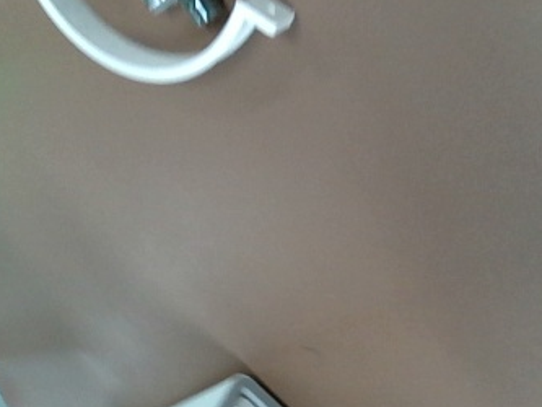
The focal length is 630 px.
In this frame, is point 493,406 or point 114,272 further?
point 114,272

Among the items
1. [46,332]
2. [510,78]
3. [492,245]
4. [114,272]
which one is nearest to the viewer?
[510,78]

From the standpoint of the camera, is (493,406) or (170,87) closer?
(170,87)

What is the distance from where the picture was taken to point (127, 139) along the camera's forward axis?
1.528 ft

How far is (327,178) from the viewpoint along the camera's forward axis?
408mm

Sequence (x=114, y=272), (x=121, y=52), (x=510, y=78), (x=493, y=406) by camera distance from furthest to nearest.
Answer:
(x=114, y=272) > (x=493, y=406) > (x=121, y=52) > (x=510, y=78)

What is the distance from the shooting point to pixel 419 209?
0.390 meters

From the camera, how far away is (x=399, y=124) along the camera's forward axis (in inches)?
14.41

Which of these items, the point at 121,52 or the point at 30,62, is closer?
the point at 121,52

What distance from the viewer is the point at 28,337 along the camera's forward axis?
69.4 cm

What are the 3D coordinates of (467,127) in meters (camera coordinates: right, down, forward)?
(0.110, -0.042, 0.348)

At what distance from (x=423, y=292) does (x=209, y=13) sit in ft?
0.740

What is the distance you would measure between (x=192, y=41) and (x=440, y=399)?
1.039ft

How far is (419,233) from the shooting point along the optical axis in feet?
1.313

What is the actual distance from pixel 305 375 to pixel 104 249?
0.203m

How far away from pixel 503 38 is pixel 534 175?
79 millimetres

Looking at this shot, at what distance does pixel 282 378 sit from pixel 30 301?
283 millimetres

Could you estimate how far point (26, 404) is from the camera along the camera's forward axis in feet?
2.614

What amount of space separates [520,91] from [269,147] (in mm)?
160

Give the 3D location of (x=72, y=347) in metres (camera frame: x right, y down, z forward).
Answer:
(-0.208, 0.152, 0.666)

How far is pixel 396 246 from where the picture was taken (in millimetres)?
414

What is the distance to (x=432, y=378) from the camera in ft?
1.527

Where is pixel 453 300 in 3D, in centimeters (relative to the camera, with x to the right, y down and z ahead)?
(12.3, 6.5, 41.6)
